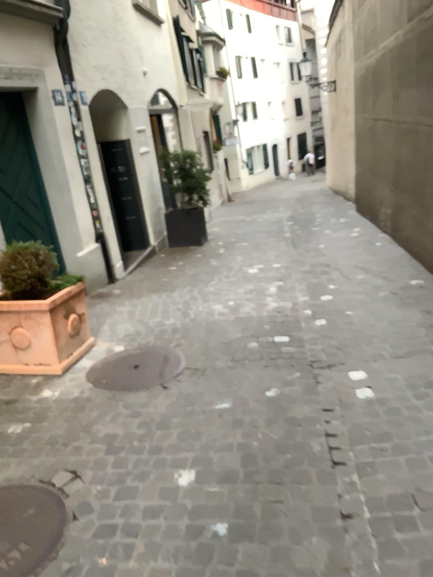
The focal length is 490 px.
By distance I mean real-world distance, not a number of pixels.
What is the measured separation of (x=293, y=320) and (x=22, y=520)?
259 cm

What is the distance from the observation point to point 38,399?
10.4 ft

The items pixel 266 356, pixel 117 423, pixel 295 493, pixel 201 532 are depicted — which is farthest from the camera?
pixel 266 356

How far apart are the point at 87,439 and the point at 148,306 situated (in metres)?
2.31

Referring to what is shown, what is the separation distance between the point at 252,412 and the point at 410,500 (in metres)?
0.97

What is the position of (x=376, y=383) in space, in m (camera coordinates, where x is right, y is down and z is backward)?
(0.93, 0.57, -2.85)

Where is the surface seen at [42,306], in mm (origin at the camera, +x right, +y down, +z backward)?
(-1223, 138, -3408)

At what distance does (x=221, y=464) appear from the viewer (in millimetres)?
2293

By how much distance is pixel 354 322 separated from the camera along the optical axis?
384 cm

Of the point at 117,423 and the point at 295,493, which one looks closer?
the point at 295,493

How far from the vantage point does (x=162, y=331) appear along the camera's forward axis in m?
4.18

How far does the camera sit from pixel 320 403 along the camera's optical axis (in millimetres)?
2729

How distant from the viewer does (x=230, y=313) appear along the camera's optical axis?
4457 mm

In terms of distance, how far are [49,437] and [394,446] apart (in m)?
1.82

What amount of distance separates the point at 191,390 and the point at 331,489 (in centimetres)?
121

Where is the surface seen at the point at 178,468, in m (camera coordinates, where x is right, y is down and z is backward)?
(-0.19, 0.86, -2.30)

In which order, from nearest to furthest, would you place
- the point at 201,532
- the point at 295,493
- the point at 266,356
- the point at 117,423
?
the point at 201,532 → the point at 295,493 → the point at 117,423 → the point at 266,356

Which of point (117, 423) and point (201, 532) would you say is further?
point (117, 423)

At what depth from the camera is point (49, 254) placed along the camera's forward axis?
12.2 feet

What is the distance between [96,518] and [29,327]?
1.78 meters

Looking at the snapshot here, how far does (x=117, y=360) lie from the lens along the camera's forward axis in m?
3.62

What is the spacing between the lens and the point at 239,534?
1.87 meters
